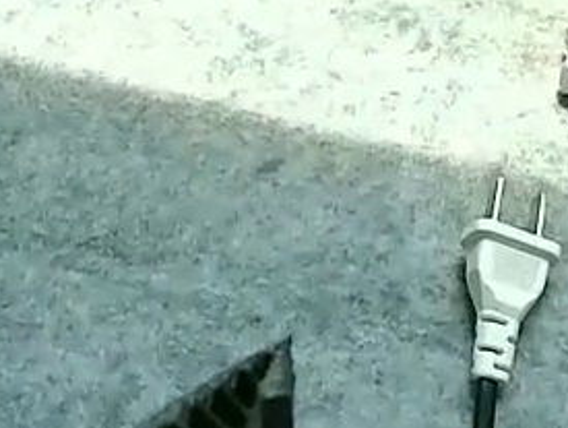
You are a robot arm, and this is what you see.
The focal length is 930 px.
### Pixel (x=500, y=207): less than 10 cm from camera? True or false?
False.

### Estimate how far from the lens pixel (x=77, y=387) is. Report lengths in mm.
226 mm.

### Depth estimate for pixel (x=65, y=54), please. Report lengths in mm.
284 mm.

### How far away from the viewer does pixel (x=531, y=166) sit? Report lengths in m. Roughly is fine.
0.25 m.

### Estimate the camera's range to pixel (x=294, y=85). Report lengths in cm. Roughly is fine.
27 cm.

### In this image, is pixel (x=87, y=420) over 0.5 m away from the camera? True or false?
False.

